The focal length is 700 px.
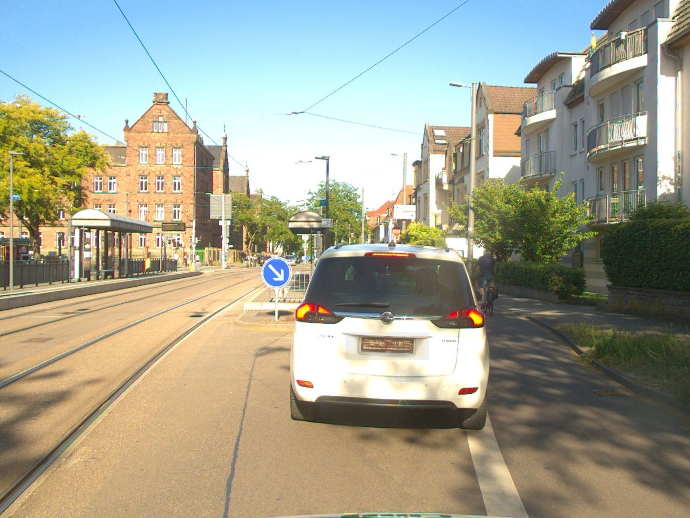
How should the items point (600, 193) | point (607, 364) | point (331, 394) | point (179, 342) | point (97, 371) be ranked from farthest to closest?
point (600, 193), point (179, 342), point (607, 364), point (97, 371), point (331, 394)

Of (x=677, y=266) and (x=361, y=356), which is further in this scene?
(x=677, y=266)

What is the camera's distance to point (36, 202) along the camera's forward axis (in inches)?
2022

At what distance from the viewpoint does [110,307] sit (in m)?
21.0

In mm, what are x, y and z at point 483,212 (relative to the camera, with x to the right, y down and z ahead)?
(6926, -2237, 34645)

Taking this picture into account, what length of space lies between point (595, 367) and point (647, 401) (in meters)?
2.66

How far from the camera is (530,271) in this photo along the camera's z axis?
25705mm

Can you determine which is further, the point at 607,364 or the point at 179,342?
the point at 179,342

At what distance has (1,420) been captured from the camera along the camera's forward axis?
6.57 m

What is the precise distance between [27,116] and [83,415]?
170ft

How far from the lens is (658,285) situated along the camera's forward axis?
55.0 feet

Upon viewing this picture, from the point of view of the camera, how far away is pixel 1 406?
23.4 feet

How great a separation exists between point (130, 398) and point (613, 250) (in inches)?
577

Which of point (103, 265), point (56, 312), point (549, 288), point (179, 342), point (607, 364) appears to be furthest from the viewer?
point (103, 265)

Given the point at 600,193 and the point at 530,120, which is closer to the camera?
the point at 600,193

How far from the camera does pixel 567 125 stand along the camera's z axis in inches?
1351

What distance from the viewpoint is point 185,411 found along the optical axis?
6949 mm

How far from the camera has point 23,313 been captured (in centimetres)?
1868

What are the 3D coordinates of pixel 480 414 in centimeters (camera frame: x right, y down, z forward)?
(120, 131, 614)

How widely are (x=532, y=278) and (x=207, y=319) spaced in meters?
13.3

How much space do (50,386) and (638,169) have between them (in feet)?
78.6

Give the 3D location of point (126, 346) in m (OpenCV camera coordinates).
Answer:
(-3.72, 1.41, 11.94)

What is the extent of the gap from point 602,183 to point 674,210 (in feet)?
37.8
